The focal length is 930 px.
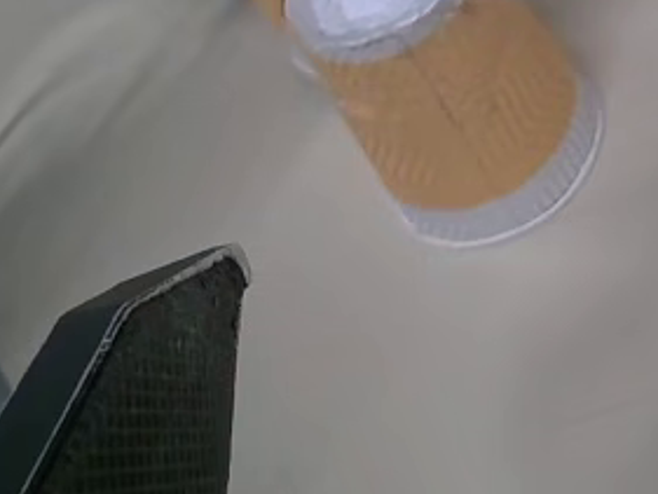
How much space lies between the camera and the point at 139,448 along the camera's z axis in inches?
3.08

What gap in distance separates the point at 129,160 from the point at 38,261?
0.158ft

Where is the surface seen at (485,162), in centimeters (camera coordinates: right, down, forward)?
(4.4, -2.3, 25.3)

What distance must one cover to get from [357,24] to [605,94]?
95 mm

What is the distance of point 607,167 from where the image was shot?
0.27 metres

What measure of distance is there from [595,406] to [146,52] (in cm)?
24.1

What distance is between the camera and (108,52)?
0.40m

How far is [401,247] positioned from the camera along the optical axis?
283 millimetres

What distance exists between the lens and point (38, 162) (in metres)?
0.38

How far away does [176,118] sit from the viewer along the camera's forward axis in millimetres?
358

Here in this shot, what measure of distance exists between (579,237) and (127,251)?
0.524ft

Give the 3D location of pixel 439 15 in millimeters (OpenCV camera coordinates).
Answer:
(27, -56, 219)

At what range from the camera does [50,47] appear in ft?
1.36

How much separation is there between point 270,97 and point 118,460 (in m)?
0.28

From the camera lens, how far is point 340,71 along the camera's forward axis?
0.23 meters

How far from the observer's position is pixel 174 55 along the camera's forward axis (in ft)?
1.24

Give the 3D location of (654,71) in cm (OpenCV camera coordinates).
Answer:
(10.1, -5.5, 27.5)

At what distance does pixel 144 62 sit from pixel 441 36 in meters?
0.19
